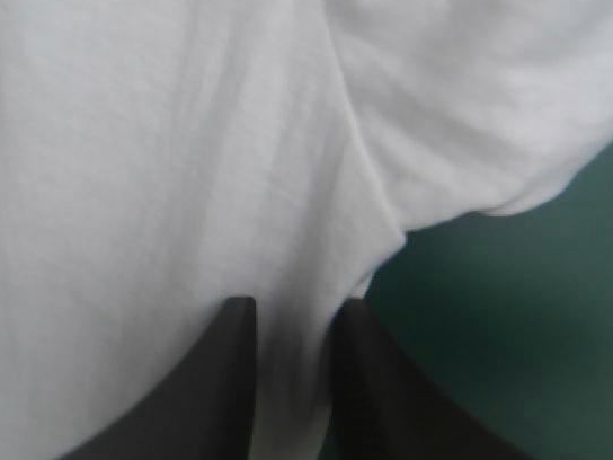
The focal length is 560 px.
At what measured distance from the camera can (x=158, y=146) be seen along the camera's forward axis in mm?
126

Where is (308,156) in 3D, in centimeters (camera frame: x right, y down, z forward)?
(0.0, -1.6, 12.1)

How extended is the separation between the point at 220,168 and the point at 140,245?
27mm

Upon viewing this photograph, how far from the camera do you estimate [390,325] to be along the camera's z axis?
12.6 cm

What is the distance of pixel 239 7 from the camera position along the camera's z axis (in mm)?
119

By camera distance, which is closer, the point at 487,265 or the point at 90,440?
the point at 90,440

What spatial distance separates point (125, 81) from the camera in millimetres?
125

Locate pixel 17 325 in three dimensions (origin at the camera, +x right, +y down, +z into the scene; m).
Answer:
(-0.070, 0.023, 0.135)

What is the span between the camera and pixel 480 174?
0.11 metres

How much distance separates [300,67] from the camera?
0.12 m

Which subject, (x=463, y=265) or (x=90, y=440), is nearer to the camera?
(x=90, y=440)

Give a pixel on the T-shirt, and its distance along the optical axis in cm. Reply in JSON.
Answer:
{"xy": [132, 116], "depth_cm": 12.6}

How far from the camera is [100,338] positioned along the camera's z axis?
13.3 cm

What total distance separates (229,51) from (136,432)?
0.08 metres

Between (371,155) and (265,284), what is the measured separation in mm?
37

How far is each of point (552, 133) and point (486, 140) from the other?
0.041 ft

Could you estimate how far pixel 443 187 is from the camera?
116 mm
